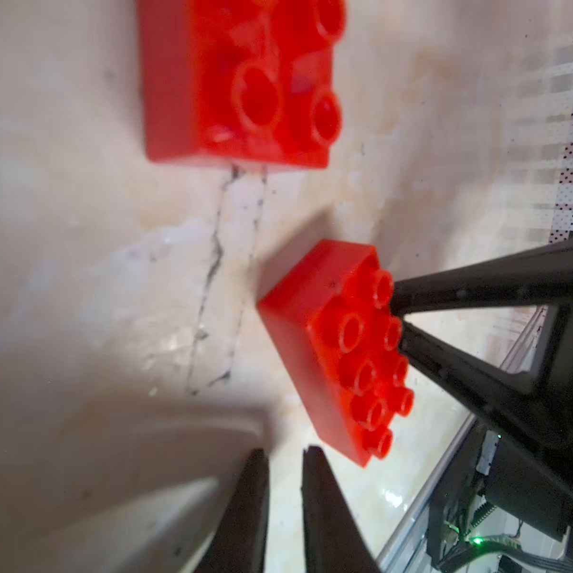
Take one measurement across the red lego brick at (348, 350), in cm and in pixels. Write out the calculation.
Physical size ≈ 3.7 cm
Edges: (292, 379), (401, 325)
Size in pixels = √((401 − 292)² + (379 − 325)²) = 122 px
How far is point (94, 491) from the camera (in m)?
0.061
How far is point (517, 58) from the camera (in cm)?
20.2
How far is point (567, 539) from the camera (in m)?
0.224
